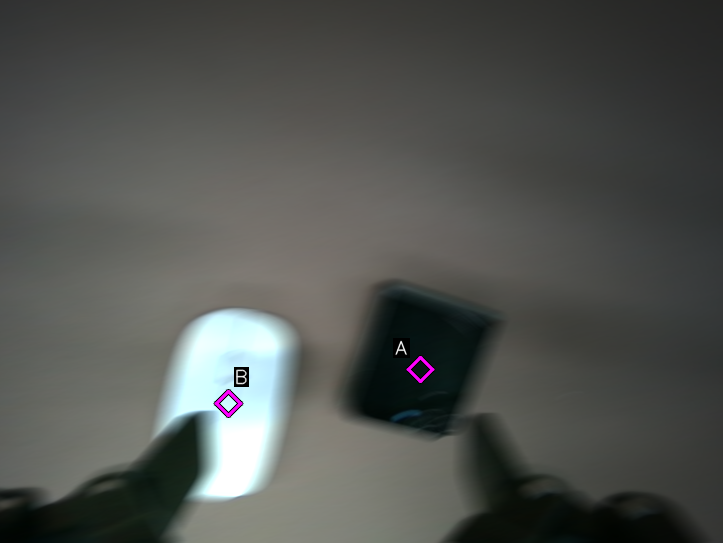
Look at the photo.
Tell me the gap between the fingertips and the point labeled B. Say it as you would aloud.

Nine centimetres.

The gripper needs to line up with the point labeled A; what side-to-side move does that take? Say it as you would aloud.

Right: four centimetres.

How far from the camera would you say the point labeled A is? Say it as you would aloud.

Twenty-six centimetres.

